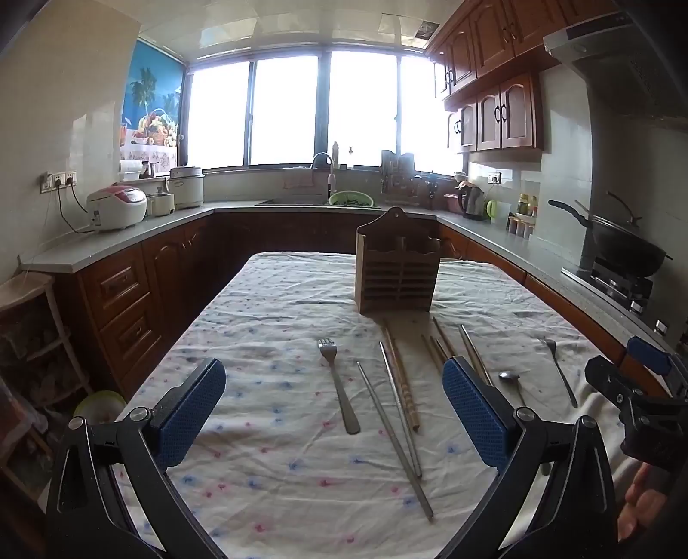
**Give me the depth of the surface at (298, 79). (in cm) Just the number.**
186.2

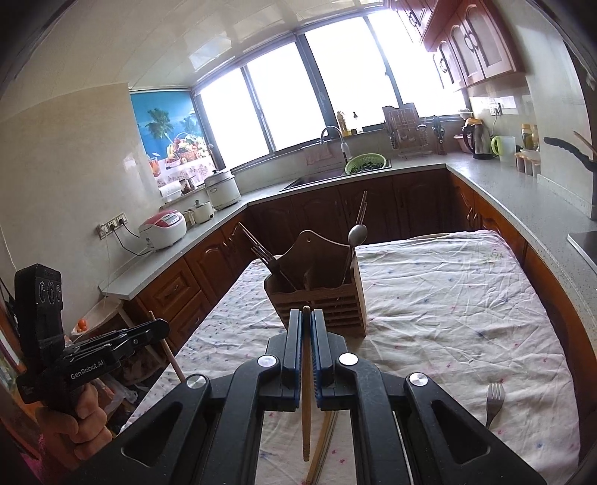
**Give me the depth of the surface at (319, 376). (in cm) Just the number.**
7.3

